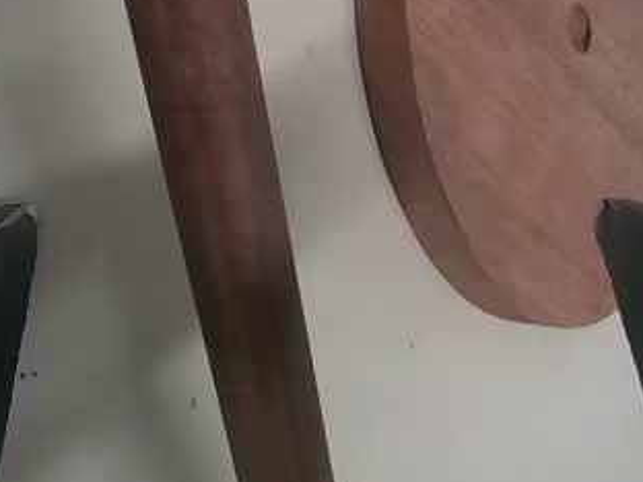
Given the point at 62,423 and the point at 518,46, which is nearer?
the point at 62,423

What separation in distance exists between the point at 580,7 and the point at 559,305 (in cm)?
6.8

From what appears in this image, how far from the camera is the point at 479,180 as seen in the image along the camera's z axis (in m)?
0.158

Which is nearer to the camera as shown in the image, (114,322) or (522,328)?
(114,322)

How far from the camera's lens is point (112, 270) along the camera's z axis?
109 millimetres

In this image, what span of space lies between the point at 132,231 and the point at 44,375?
22mm

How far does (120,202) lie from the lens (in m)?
0.110

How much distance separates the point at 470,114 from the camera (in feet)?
0.509

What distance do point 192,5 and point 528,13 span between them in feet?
0.372

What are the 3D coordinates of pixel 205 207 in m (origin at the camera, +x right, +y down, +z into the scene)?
(-0.012, -0.004, 0.084)

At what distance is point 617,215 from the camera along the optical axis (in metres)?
0.101

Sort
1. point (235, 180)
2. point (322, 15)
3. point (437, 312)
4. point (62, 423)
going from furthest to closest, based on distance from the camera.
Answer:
point (437, 312) → point (322, 15) → point (62, 423) → point (235, 180)

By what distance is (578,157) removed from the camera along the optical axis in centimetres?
18.9

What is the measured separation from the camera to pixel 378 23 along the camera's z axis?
5.67 inches

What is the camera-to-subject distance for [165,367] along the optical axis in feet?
0.382

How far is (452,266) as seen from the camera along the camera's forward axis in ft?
0.535

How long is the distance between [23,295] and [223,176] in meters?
0.031

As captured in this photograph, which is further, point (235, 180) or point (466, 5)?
point (466, 5)

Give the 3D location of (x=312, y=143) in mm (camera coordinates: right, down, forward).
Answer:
(-2, -16, 137)

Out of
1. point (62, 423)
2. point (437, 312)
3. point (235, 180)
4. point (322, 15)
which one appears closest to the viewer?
point (235, 180)

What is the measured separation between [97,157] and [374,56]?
0.059 m

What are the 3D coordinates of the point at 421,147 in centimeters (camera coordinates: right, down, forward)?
(1.8, -1.7, 14.8)
